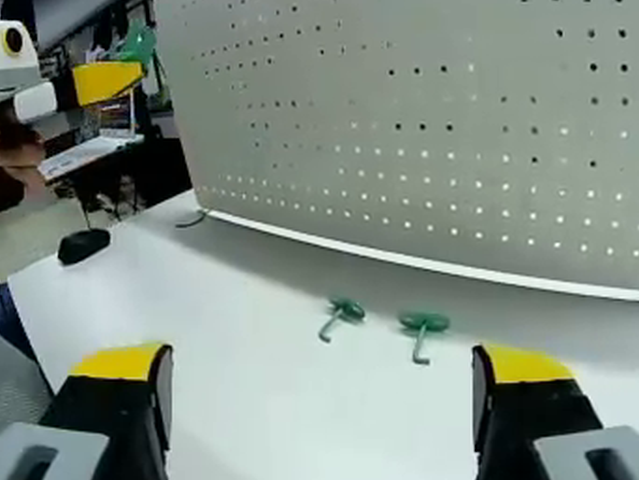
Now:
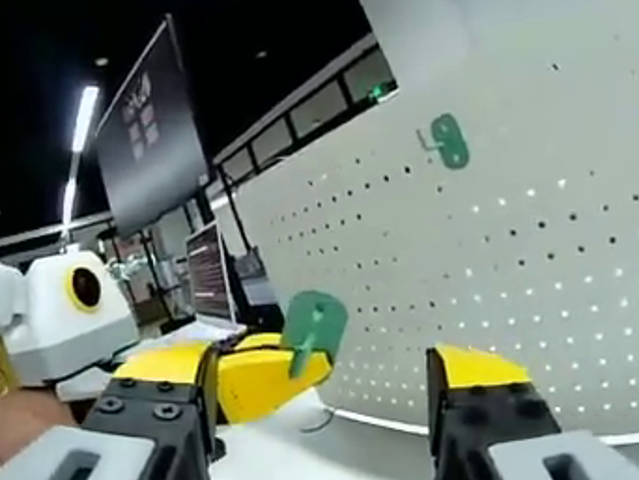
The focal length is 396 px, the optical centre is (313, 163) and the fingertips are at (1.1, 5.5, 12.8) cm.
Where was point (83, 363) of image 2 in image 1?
[6, 85]
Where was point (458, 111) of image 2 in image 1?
out of view
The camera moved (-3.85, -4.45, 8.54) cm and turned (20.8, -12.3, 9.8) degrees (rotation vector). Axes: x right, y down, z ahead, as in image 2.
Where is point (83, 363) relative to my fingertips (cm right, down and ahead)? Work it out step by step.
Same point in image 1: (6, 85)
Lens distortion: too large to triangulate
Depth by eye ≈ 15.9 cm
Right of the camera ≈ -11.9 cm
Down from the camera ≈ 10.3 cm
From the fingertips = (right, down, depth) − fingertips = (-11.9, 10.3, 15.9) − (1.1, 5.5, 12.8) = (-13.0, 4.8, 3.1) cm
Is that point where the fingertips would close? no
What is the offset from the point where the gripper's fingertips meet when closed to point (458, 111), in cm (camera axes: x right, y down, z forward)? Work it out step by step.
Same point in image 1: out of view, so can't triangulate
Depth by eye ≈ 29.5 cm
Right of the camera ≈ 11.4 cm
Down from the camera ≈ -4.1 cm
From the fingertips = (right, down, depth) − fingertips = (11.4, -4.1, 29.5) − (1.1, 5.5, 12.8) = (10.3, -9.6, 16.7) cm
Is that point where the fingertips would close? no
